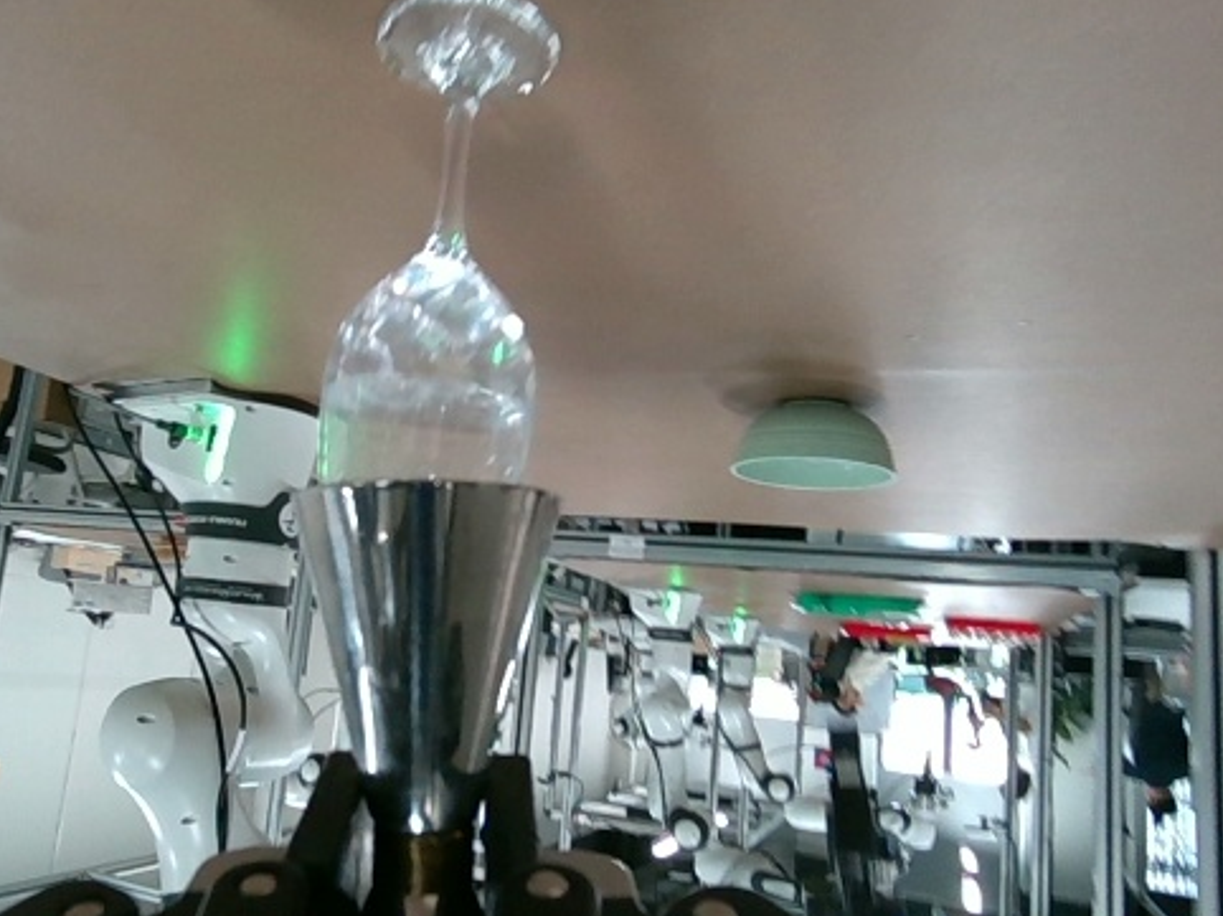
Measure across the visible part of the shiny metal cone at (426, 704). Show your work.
Physical span ≈ 4.8 cm
Opposite edges: (426, 483), (426, 830)
Span in pixels = 830 - 483 = 347 px
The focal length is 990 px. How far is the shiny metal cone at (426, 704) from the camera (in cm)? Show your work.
Depth = focal length * physical span / span in pixels = 990 * 4.8 / 347 = 13.7 cm
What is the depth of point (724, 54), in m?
0.37
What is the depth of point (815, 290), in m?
0.59
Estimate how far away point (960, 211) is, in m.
0.47
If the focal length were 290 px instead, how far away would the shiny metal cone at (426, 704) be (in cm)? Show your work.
Depth = focal length * physical span / span in pixels = 290 * 4.8 / 347 = 4.0 cm
